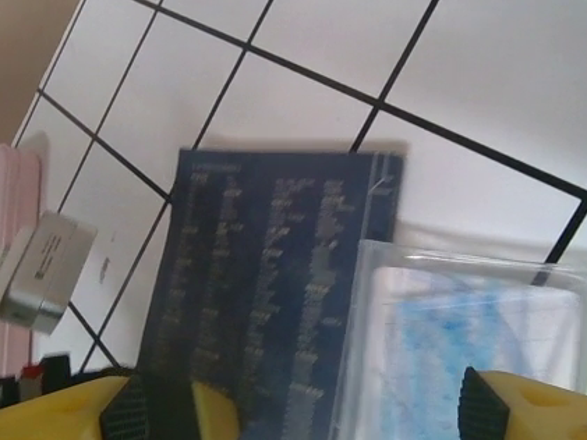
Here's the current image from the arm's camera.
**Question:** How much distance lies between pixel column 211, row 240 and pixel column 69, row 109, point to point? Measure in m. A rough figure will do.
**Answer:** 0.20

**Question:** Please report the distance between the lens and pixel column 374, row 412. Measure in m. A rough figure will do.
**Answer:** 0.23

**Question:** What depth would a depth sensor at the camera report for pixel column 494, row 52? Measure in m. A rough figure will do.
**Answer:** 0.23

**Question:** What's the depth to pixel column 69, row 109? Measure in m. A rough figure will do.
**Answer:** 0.41

